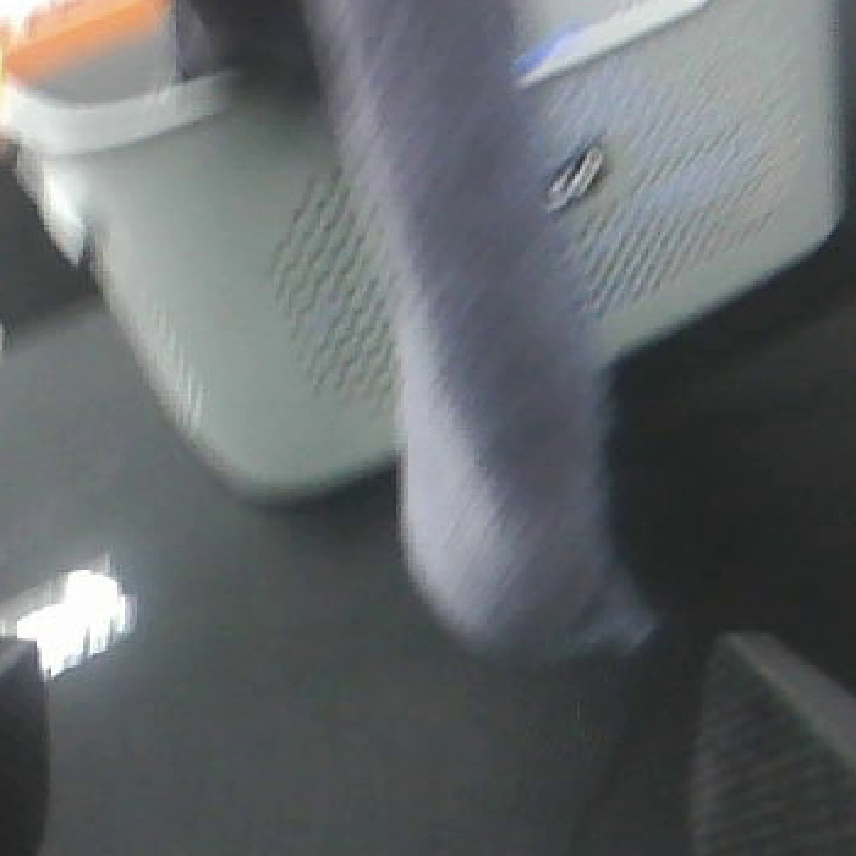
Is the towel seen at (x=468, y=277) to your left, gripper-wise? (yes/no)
no
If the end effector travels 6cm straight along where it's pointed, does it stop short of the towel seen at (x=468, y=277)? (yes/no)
yes
